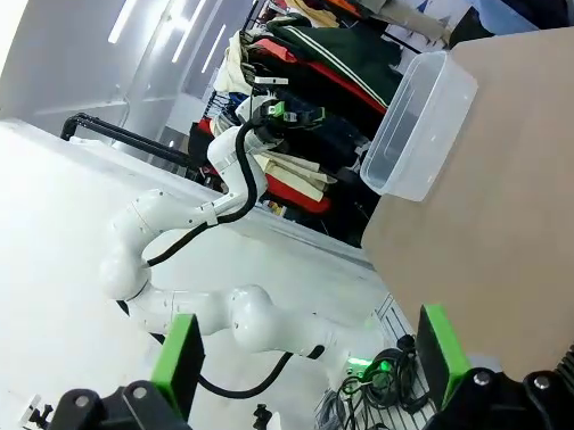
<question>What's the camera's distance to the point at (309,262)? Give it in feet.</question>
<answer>6.8 ft</answer>
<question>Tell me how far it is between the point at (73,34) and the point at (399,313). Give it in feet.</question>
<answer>8.5 ft</answer>
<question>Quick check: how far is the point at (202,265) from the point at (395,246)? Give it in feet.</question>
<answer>4.4 ft</answer>
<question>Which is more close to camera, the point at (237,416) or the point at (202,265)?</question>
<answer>the point at (237,416)</answer>
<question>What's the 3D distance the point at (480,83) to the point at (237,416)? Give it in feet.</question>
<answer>4.9 ft</answer>
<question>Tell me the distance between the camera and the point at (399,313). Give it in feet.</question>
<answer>3.3 ft</answer>
